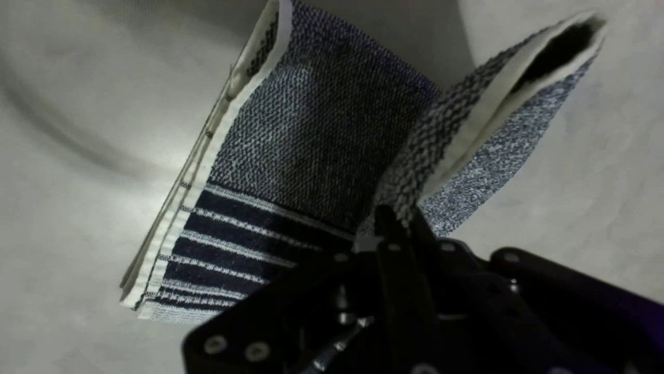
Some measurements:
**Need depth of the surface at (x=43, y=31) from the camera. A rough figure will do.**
207 mm

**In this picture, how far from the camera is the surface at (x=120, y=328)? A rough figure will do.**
290 mm

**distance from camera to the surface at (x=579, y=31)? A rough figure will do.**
163 mm

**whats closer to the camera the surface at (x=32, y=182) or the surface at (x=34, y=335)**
the surface at (x=32, y=182)

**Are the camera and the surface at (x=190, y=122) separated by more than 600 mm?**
no

